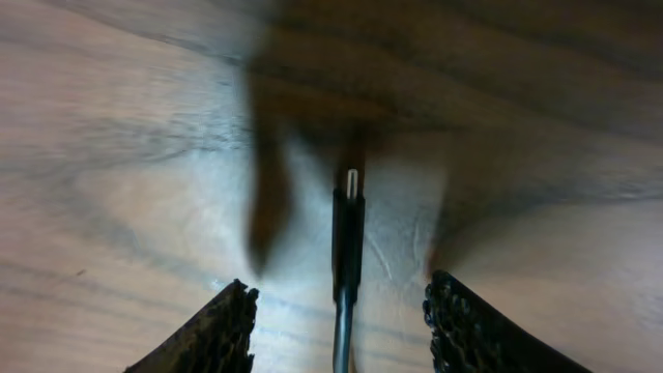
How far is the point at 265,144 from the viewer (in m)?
0.078

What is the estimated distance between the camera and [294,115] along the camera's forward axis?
7.4 centimetres

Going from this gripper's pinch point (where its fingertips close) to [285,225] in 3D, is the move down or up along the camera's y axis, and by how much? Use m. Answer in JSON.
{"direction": "up", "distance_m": 0.024}

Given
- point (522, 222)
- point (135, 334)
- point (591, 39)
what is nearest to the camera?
point (591, 39)

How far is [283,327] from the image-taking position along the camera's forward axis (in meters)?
0.113

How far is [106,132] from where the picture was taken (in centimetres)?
8.0

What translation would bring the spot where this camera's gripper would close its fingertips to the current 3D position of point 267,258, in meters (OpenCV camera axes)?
(-0.017, -0.014, 0.002)

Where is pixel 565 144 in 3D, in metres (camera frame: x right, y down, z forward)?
(0.052, -0.009, 0.073)

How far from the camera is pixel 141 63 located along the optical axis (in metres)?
0.071

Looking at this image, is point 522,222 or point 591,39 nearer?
point 591,39

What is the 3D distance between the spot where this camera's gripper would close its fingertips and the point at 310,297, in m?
0.011

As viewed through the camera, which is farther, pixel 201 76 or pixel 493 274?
pixel 493 274

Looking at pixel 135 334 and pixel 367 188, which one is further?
pixel 135 334

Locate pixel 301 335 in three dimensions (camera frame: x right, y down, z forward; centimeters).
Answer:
(-0.9, 5.1, 11.4)

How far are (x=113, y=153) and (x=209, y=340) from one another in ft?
0.168

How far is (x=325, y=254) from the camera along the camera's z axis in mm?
95

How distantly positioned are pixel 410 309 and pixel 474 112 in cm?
6.3

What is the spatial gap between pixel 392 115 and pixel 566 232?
0.055m

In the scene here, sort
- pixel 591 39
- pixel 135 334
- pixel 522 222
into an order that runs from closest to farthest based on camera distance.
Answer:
pixel 591 39 → pixel 522 222 → pixel 135 334

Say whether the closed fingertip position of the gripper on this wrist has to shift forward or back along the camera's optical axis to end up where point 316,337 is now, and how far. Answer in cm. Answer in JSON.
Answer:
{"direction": "forward", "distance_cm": 2.0}

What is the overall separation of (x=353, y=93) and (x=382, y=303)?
0.065 meters

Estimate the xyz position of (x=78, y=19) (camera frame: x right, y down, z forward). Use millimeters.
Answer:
(-50, -33, 67)

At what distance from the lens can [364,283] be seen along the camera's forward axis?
0.324 ft

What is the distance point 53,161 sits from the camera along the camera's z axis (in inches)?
3.35

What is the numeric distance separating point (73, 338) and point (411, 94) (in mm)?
148

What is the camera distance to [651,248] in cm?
8.5

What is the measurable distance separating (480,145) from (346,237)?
0.039 meters
